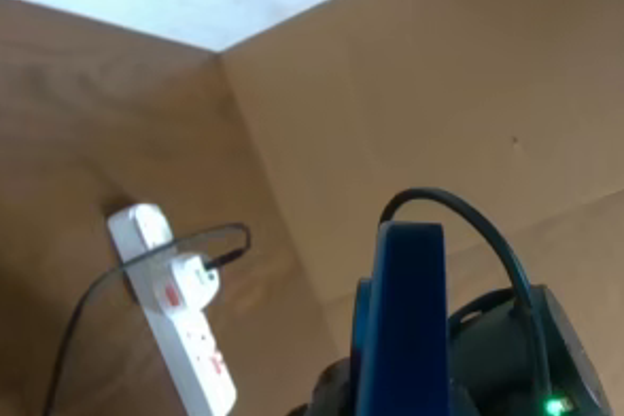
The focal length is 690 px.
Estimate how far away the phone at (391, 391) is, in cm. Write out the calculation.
Real size ≈ 1.0 cm
Opposite edges: (357, 391), (451, 391)
Size in pixels = 451 - 357 = 94 px
Distance = focal length × real size / size in pixels = 690 × 1.0 / 94 = 7.3 cm
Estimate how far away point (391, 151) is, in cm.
98.5
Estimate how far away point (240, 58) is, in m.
1.02
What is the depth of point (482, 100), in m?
0.95
